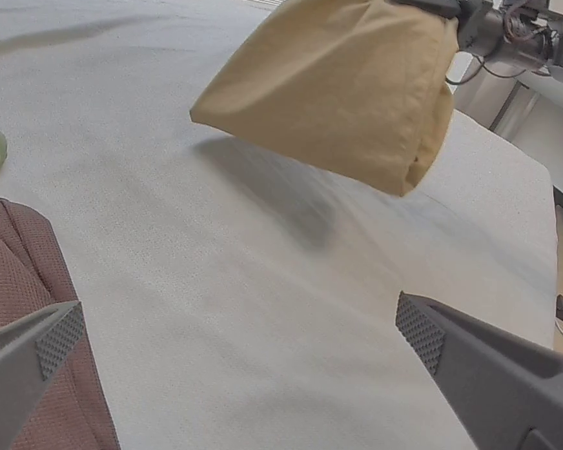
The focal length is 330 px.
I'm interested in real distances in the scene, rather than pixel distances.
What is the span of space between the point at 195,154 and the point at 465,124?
3.037 feet

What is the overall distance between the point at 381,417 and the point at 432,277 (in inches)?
7.28

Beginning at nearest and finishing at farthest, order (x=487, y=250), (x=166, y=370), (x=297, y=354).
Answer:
(x=166, y=370), (x=297, y=354), (x=487, y=250)

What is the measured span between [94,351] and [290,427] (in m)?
0.132

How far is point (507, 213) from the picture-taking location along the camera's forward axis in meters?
0.590

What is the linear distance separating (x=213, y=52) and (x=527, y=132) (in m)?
2.453

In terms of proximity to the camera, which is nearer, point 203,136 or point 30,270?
point 30,270

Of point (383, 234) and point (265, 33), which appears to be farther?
point (383, 234)

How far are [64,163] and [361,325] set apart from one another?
0.306m

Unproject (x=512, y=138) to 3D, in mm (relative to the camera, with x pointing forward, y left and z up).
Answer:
(2151, -1696, 526)

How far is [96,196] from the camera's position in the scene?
0.266 meters

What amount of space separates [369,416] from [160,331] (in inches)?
6.24

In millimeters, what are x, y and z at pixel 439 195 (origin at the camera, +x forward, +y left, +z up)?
(529, -257, 40)

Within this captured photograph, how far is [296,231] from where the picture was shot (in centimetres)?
34.6

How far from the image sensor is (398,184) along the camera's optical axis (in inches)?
10.73

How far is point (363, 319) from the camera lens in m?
0.298

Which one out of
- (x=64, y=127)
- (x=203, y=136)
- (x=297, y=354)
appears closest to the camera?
(x=297, y=354)

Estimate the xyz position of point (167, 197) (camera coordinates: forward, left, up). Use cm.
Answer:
(30.2, 10.6, 2.3)

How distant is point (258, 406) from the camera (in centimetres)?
21.3

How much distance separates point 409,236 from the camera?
414 millimetres

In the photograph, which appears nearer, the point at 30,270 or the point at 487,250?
the point at 30,270

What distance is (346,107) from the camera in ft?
0.924

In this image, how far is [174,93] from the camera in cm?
43.5
